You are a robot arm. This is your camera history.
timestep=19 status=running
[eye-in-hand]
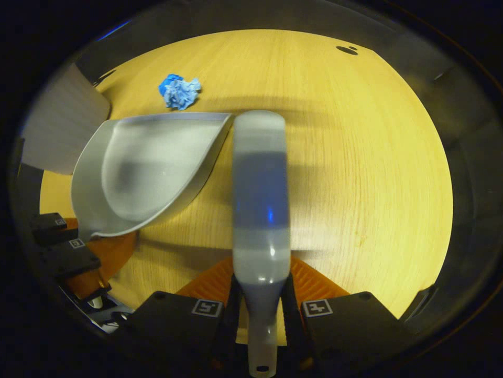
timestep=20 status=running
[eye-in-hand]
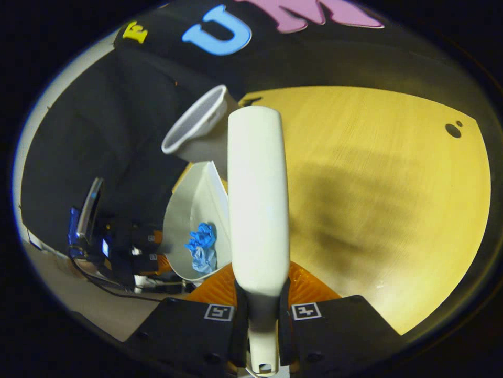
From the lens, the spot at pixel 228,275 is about 103 mm away.
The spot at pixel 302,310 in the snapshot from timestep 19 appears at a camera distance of 62 mm.
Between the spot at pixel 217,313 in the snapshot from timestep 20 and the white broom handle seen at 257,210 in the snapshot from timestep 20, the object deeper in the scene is the white broom handle seen at 257,210 in the snapshot from timestep 20.
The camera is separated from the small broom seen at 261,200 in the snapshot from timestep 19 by 99 mm.
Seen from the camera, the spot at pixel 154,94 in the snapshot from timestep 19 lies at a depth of 199 mm.
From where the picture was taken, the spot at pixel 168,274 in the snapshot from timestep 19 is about 151 mm away.
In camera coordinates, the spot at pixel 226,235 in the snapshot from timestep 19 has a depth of 154 mm.
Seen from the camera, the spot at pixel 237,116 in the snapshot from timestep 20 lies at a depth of 101 mm.
